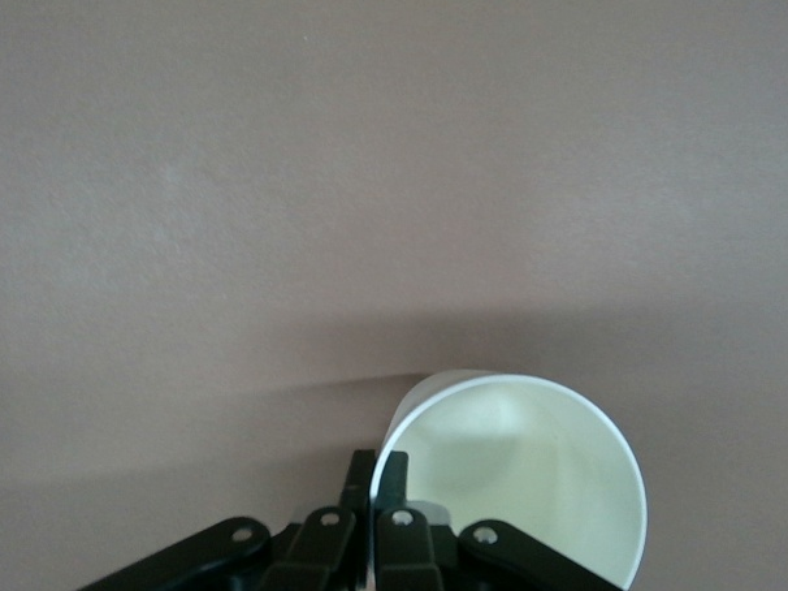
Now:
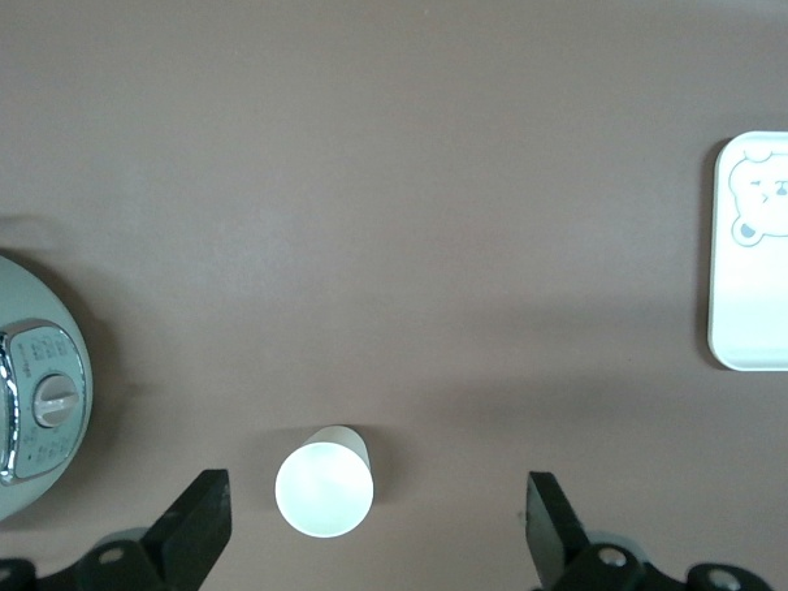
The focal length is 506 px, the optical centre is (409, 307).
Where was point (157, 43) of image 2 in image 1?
out of view
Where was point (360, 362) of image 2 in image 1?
[382, 193]
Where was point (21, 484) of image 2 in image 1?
out of view
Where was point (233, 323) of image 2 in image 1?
[89, 108]
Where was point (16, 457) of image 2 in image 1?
out of view
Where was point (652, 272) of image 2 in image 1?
out of view
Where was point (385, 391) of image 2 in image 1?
[436, 254]
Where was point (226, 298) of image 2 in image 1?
[70, 50]
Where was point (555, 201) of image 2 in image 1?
out of view
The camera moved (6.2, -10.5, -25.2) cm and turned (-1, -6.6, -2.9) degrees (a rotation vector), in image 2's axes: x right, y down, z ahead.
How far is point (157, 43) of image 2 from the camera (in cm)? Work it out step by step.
Same point in image 1: out of view, so can't triangulate
Depth by eye ≈ 45.1 cm
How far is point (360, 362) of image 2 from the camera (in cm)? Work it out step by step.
Same point in image 1: (382, 193)
Lens distortion: small
With the camera's turn undone = (382, 193) rotated by (1, 6.6, 2.9) degrees = (446, 184)
Disparity in y = 184 - 362 = -178 px
Pixels from centre = 184 - 307 = -123 px
Depth = (focal length * move down - pixels from centre * move ahead) / disparity = (506 * (-10.5) - (-123) * (-25.2)) / (-178) = (-5313 - 3099.6) / (-178) = -8412.6 / (-178) = 47.3 cm
